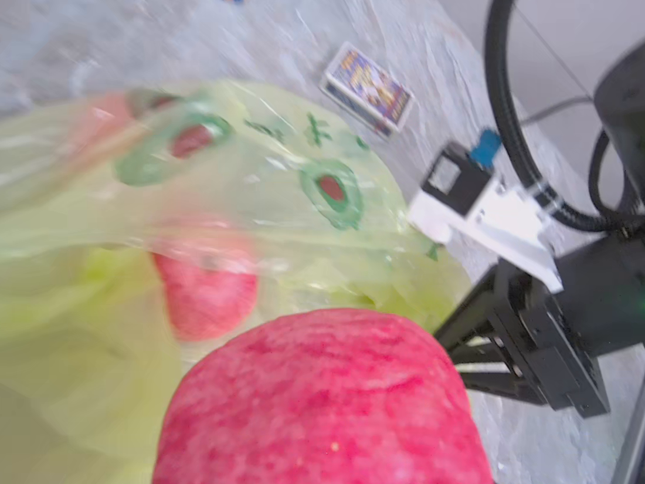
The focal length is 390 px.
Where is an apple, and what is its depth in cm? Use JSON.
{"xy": [321, 458], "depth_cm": 6.4}
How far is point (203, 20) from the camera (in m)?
0.351
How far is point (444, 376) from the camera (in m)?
0.080
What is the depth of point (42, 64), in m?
0.279
